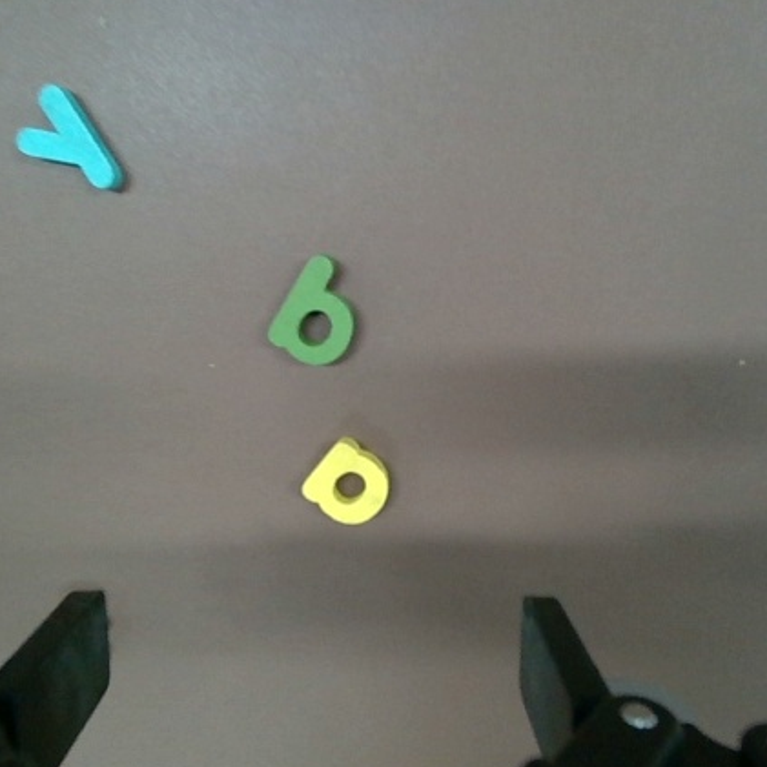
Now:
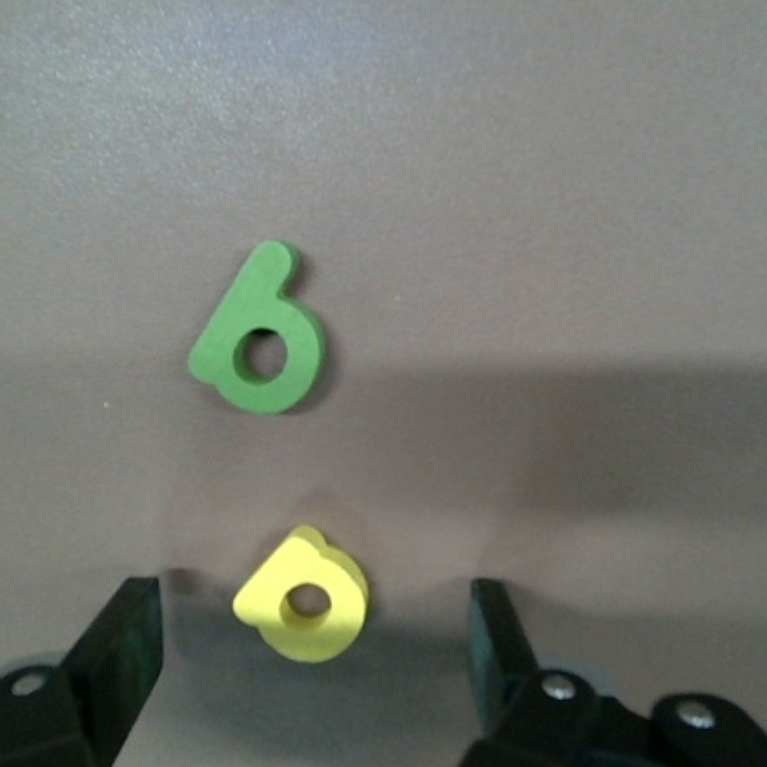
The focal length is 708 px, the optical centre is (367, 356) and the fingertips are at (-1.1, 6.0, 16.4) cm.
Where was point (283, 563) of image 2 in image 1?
[333, 461]
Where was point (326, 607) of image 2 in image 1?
[362, 487]
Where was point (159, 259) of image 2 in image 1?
[245, 269]
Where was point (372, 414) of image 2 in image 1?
[388, 365]
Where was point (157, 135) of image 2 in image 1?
[241, 188]
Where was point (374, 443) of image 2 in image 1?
[389, 381]
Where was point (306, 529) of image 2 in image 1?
[347, 439]
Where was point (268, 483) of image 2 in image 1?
[321, 410]
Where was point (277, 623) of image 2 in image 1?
[331, 500]
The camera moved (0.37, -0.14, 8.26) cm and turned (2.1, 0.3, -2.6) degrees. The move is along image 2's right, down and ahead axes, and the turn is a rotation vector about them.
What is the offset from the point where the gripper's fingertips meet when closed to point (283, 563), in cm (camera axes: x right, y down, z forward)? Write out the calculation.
In image 1: (333, 461)
Lens distortion: small
Without the rotation = (333, 461) rotated by (-2.1, -0.3, 2.6) degrees = (324, 486)
Disparity in y = 486 - 563 = -77 px
Pixels from centre = 486 - 356 = 130 px
Depth = (focal length * move down - pixels from centre * move ahead) / disparity = (708 * (-0.14) - 130 * 8.26) / (-77) = (-99.12 - 1073.8) / (-77) = -1172.92 / (-77) = 15.2 cm
Right of the camera = (x - centre x) * depth / focal length = (283 - 367) * 15.2 / 708 = -1.8 cm
Down from the camera = (y - centre y) * depth / focal length = (563 - 356) * 15.2 / 708 = 4.4 cm
From the fingertips = (right, down, depth) - fingertips = (-1.8, 4.4, 15.2) - (-1.1, 6.0, 16.4) = (-0.7, -1.6, -1.2) cm
Is that point where the fingertips would close? maybe
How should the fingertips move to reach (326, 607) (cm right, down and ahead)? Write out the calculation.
In image 1: (362, 487)
Lens distortion: small
Without the rotation = (362, 487) rotated by (-2.1, -0.3, 2.6) degrees = (352, 514)
Disparity in y = 514 - 607 = -93 px
Pixels from centre = 514 - 356 = 158 px
Depth = (focal length * move down - pixels from centre * move ahead) / disparity = (708 * (-0.14) - 158 * 8.26) / (-93) = (-99.12 - 1305.08) / (-93) = -1404.2 / (-93) = 15.1 cm
Right of the camera = (x - centre x) * depth / focal length = (326 - 367) * 15.1 / 708 = -0.9 cm
Down from the camera = (y - centre y) * depth / focal length = (607 - 356) * 15.1 / 708 = 5.4 cm
From the fingertips = (right, down, depth) - fingertips = (-0.9, 5.4, 15.1) - (-1.1, 6.0, 16.4) = (0.2, -0.6, -1.3) cm
Is that point where the fingertips would close? yes
